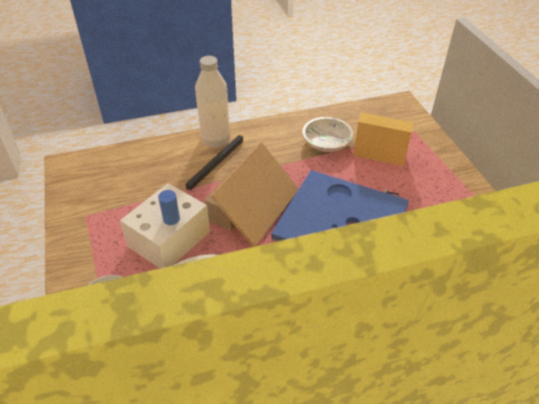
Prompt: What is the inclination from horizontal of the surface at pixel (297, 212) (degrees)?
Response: 0

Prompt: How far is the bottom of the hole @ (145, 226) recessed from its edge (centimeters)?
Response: 0.7

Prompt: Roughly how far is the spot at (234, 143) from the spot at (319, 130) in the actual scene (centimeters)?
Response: 17.5

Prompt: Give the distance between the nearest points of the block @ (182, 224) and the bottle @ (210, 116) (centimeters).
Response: 17.7

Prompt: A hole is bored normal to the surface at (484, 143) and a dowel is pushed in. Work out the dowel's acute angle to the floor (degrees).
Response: 0

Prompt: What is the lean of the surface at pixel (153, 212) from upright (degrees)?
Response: 90

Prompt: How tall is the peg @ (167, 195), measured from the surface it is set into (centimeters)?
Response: 5.0

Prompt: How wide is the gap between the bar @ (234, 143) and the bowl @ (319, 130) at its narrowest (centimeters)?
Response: 11.7

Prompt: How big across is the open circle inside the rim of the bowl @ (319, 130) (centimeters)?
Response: 9.0

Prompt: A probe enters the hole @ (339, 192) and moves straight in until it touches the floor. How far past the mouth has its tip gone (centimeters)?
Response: 0.7

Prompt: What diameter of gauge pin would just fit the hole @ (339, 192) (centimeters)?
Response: 4.4

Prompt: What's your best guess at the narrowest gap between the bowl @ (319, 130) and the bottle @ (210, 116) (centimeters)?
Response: 14.4

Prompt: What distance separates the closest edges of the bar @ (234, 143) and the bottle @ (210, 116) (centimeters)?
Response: 1.4

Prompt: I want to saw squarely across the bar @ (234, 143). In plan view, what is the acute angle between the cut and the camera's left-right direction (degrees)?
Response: 33

